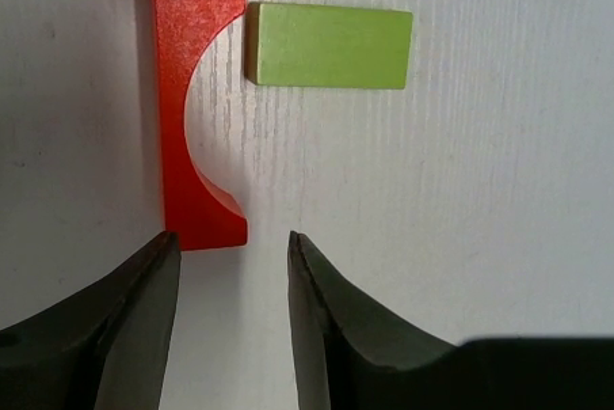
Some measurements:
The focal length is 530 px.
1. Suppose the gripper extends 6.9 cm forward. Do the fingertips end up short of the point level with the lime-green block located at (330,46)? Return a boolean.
False
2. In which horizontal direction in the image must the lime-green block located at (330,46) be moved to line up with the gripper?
Left
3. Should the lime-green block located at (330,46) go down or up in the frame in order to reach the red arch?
Down
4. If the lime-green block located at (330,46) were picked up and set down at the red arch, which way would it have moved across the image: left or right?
Left
